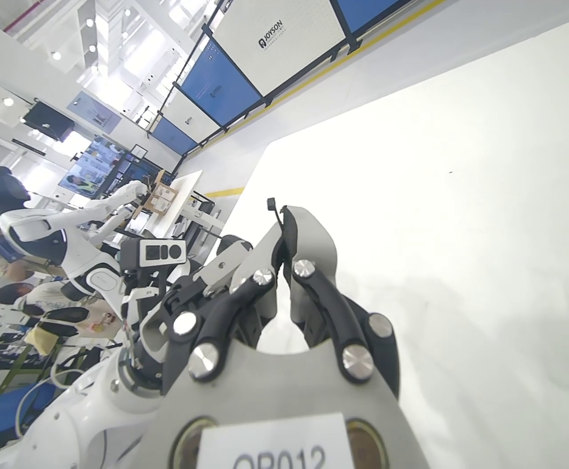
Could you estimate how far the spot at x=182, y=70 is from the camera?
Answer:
2.96 m.
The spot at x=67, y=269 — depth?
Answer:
1.25 m.
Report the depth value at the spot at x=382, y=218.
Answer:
0.31 m.
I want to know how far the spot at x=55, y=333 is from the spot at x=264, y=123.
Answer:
3.23 m.
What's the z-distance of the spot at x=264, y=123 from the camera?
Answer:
2.62 m.
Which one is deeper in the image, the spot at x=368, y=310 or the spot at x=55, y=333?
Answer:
The spot at x=55, y=333.
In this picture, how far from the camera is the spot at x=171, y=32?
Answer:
3.84 m.
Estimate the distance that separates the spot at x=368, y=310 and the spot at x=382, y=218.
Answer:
0.14 m.
